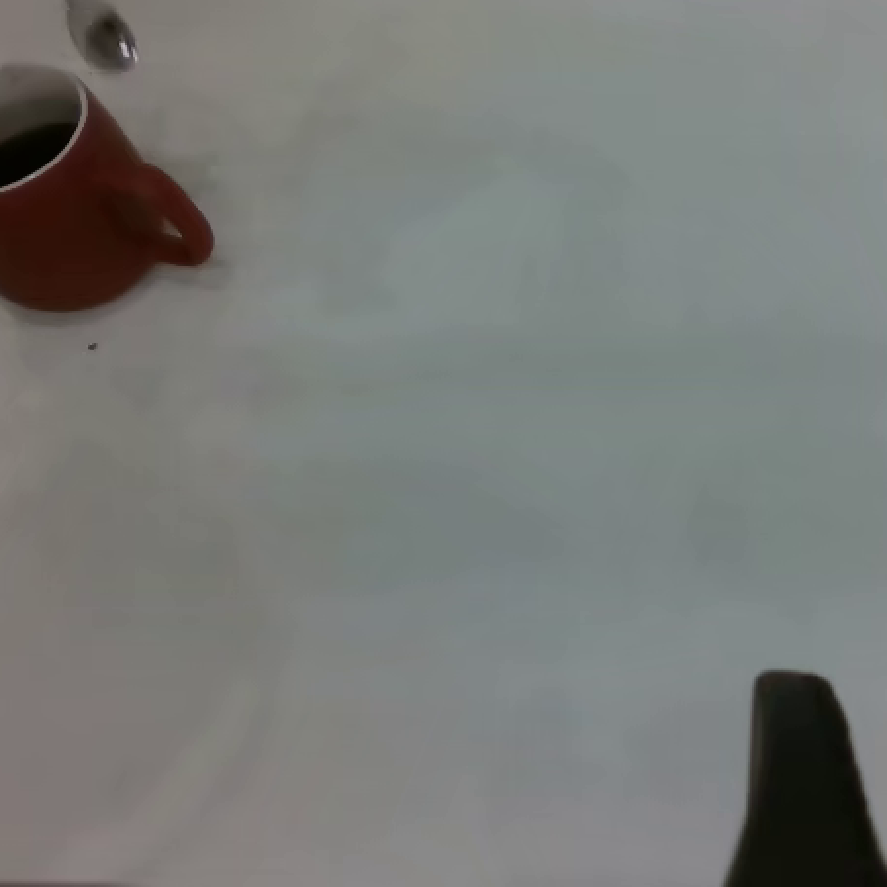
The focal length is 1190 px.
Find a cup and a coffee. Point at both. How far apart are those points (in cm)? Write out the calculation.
Cup: at (73, 216), depth ≈ 52.6 cm
Coffee: at (30, 151), depth ≈ 56.4 cm
Difference across the image ≈ 5.2 cm
Depth difference = 56.4 - 52.6 = 3.8 cm
Total distance = sqrt(difference across the image^2 + depth difference^2) = sqrt(5.2^2 + 3.8^2) = 6.4 cm
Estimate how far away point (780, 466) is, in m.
0.527
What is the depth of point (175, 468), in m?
0.534
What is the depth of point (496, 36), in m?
0.664
